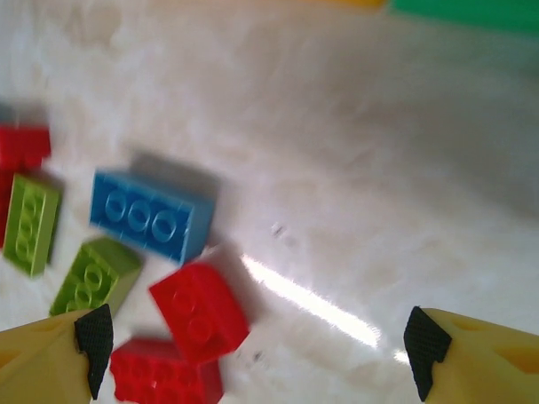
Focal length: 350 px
If you slide a card upward over the picture from the bottom, which of the blue studded plastic brick located at (154, 217) or the red lego located at (202, 312) disappears later? Answer: the blue studded plastic brick
To make the centring error on the blue studded plastic brick located at (154, 217) worse, should the camera be rotated right or left? Answer: right
After a horizontal flip of the picture, which one should I tell a viewer is the rightmost, the green brick located at (101, 277) or the red lego located at (202, 312)? Answer: the green brick
To have a horizontal scan of the image reach the red lego located at (202, 312) only after the green brick located at (101, 277), should it begin at the left or right edge? Answer: left
Would pushing the blue studded plastic brick located at (154, 217) toward the gripper mean moving it leftward in the camera's view? Answer: no
